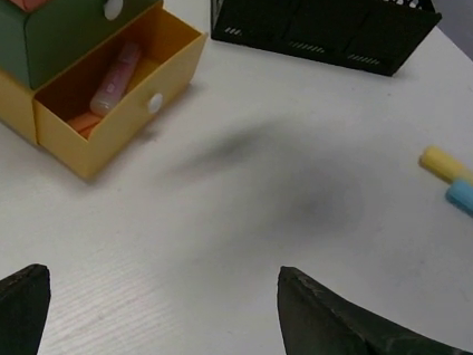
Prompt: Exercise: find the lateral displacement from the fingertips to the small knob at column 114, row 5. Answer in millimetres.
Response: Left by 48 mm

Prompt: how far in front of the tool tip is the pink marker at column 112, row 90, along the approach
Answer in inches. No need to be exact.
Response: Roughly 11 in

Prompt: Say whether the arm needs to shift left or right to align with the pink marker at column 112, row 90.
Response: Left

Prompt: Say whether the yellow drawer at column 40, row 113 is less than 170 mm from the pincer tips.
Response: No

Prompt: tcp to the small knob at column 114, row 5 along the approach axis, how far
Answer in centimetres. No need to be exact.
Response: Roughly 29 cm

